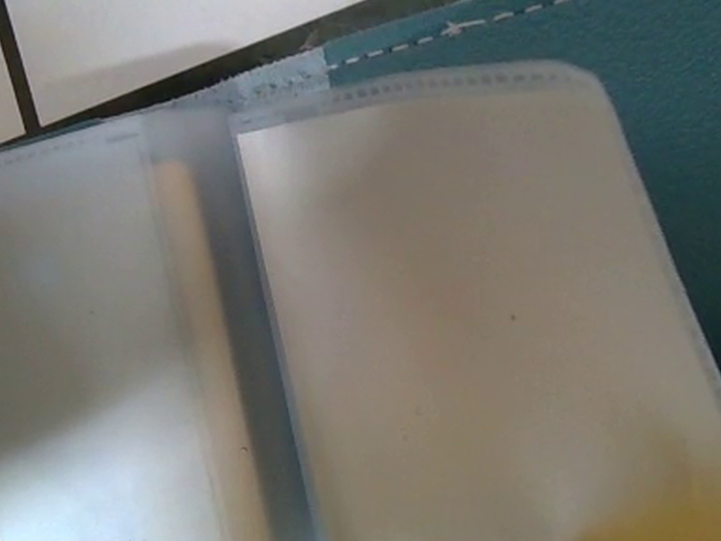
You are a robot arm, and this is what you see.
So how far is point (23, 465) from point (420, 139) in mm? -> approx. 79 mm
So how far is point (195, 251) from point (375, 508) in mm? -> approx. 38 mm
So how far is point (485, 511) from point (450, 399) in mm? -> approx. 14 mm
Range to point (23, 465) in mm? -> approx. 111 mm
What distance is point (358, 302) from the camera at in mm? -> approx. 84 mm
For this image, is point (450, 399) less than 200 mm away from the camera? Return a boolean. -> true
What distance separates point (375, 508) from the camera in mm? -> approx. 88 mm
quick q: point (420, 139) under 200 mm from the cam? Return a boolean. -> true
